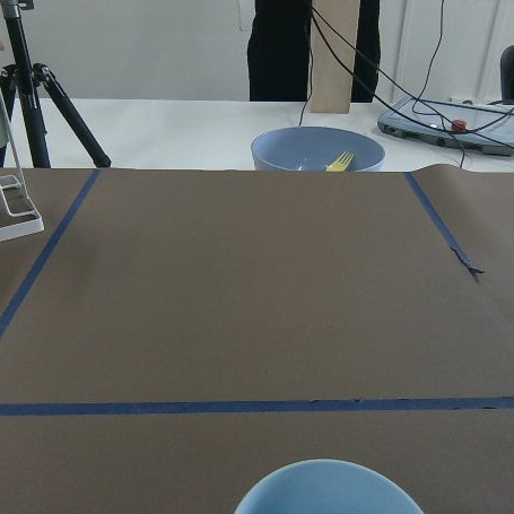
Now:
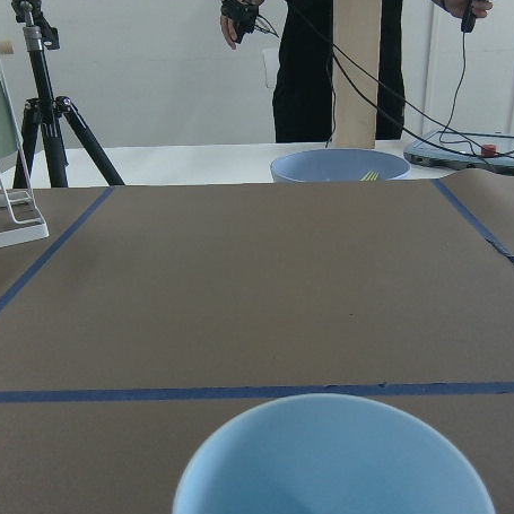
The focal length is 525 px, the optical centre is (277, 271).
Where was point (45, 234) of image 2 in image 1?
[41, 228]
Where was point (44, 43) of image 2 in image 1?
[20, 6]
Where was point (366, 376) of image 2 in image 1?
[344, 391]
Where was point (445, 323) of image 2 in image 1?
[411, 338]
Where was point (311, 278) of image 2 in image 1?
[295, 286]
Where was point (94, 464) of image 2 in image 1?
[121, 476]
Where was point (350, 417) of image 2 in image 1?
[344, 477]
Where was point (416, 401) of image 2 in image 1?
[385, 416]
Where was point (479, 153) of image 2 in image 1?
[449, 128]
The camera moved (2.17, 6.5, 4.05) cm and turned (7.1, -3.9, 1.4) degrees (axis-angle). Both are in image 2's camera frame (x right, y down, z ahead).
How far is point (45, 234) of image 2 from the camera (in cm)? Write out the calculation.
In image 1: (41, 228)
Lens distortion: small
Corrected for the turn = (41, 228) rotated by (-7.1, 3.9, -1.4) degrees = (83, 299)
Shift in y = 299 - 234 = 65 px
Pixels from centre = 299 - 271 = 28 px
Depth = (focal length * move down - pixels from centre * move ahead) / shift = (525 * 6.5 - 28 * 4.05) / 65 = (3412.5 - 113.4) / 65 = 3299.1 / 65 = 50.8 cm
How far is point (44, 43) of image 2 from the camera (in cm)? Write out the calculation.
In image 1: (20, 6)
Lens distortion: small
Corrected for the turn = (20, 6) rotated by (-7.1, 3.9, -1.4) degrees = (69, 95)
Shift in y = 95 - 43 = 52 px
Pixels from centre = 95 - 271 = -176 px
Depth = (focal length * move down - pixels from centre * move ahead) / shift = (525 * 6.5 - (-176) * 4.05) / 52 = (3412.5 - (-712.8)) / 52 = 4125.3 / 52 = 79.3 cm
